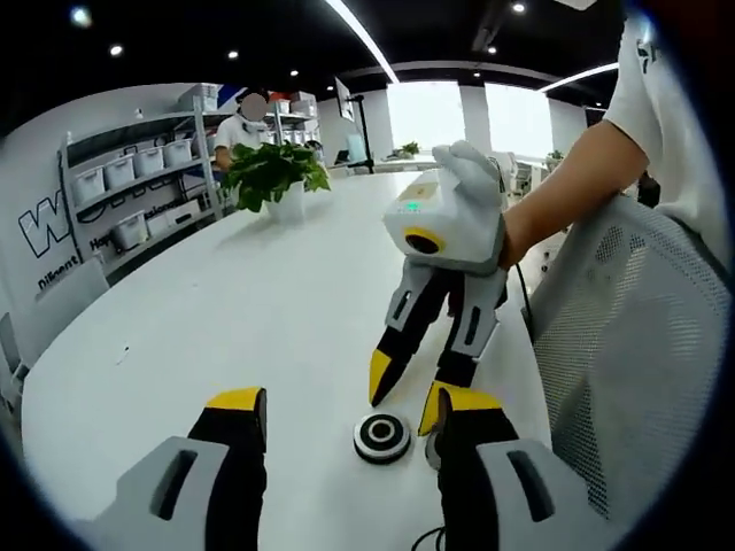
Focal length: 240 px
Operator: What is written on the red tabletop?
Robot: The tabletop is white, not red, and no writing is visible on it.
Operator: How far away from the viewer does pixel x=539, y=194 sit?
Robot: 19.8 cm.
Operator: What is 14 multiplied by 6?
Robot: 84
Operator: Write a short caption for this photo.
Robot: Two yellow-tipped grippers at a white office table
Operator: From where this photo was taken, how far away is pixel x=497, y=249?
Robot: 14.6 cm.
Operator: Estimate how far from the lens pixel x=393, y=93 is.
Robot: 426.9 cm.
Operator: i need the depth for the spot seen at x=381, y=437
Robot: 14.6 cm.
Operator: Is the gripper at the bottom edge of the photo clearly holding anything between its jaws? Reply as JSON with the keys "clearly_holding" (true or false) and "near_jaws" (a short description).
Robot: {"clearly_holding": false, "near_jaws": "a round black and silver object on the table"}
